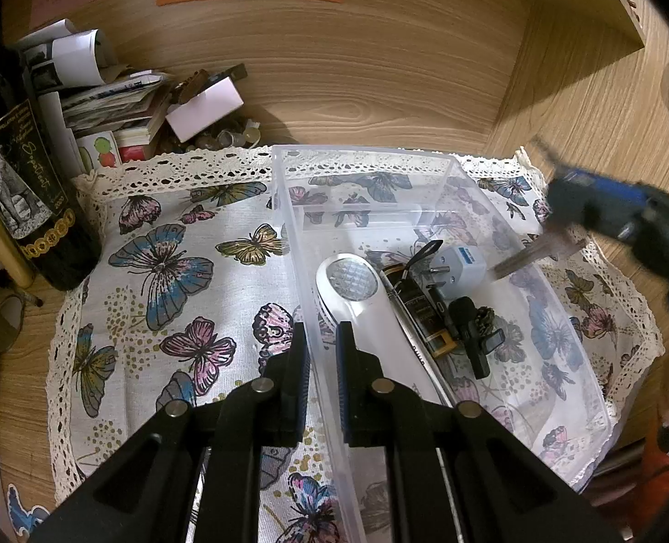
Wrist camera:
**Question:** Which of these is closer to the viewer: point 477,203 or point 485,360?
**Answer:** point 485,360

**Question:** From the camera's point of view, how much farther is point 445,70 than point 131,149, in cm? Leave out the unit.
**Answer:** 13.0

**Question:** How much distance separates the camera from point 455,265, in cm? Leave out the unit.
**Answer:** 19.8

